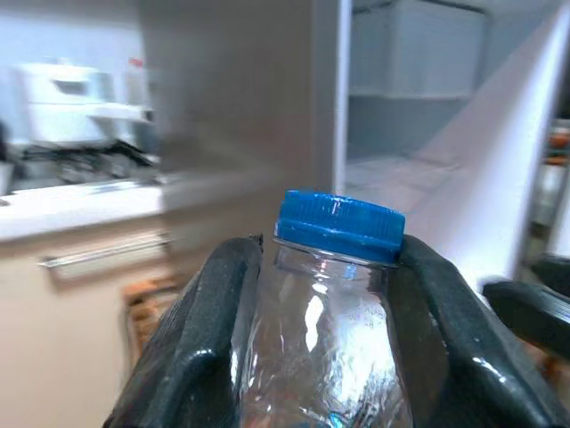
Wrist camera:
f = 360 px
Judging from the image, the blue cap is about three centimetres long.
